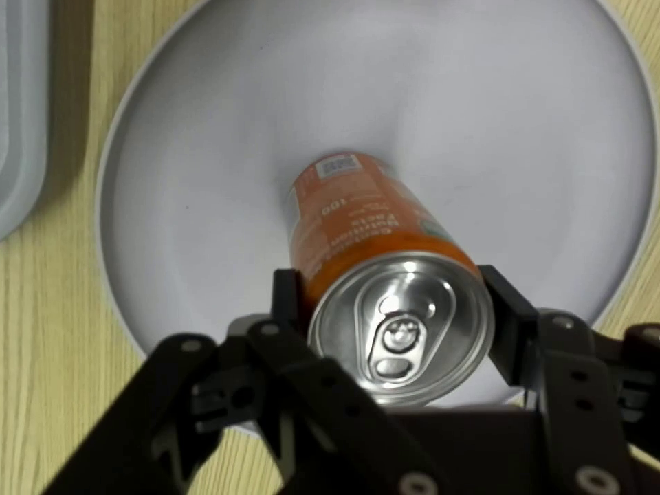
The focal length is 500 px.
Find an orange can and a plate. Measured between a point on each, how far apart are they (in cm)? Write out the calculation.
Orange can: at (396, 296), depth ≈ 14.3 cm
Plate: at (488, 91), depth ≈ 22.3 cm
Offset across the image ≈ 10.1 cm
Depth offset = 22.3 − 14.3 = 8.0 cm
Straight-line distance = √(offset across the image² + depth offset²) = √(10.1² + 8.0²) = 12.9 cm
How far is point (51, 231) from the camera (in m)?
0.236
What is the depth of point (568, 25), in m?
0.211
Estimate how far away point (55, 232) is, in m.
0.236
